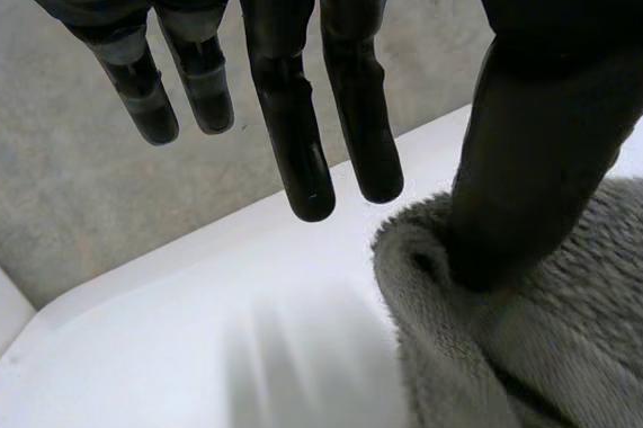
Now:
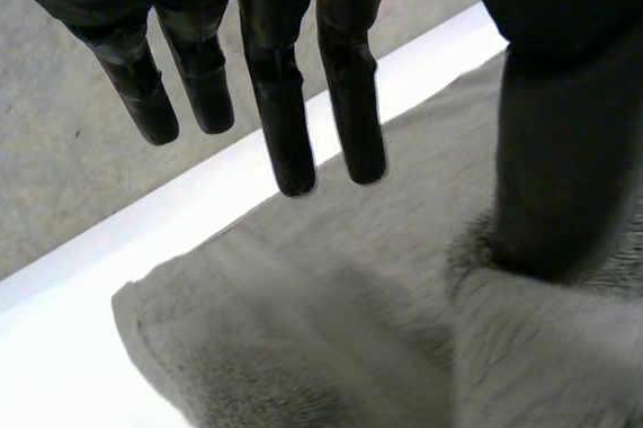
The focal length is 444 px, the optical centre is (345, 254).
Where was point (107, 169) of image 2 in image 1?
[264, 158]
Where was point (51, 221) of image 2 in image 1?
[213, 198]
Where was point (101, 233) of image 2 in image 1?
[252, 215]
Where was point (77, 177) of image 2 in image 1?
[239, 162]
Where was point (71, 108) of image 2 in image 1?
[244, 102]
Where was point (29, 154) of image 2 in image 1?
[206, 139]
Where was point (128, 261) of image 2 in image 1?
[273, 245]
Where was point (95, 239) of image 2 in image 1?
[246, 219]
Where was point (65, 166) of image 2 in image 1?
[232, 152]
